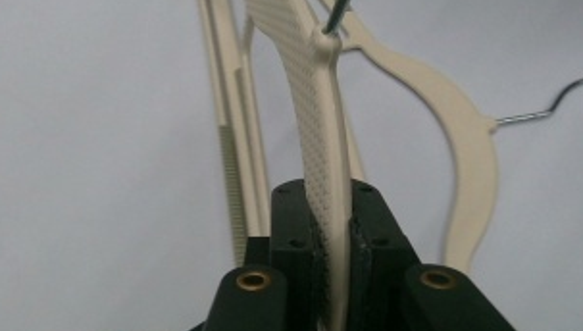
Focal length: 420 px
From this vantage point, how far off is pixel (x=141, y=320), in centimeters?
Somewhere near 18.4 centimeters.

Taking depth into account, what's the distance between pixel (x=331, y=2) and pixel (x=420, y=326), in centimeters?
Close to 23.9 centimeters.

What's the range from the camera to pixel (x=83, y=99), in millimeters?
Estimated at 260 millimeters.

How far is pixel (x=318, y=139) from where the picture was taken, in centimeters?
Its depth is about 9.5 centimeters.

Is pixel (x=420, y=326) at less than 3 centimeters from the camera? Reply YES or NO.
NO

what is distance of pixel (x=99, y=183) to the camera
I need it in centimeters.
Maybe 22.5 centimeters.

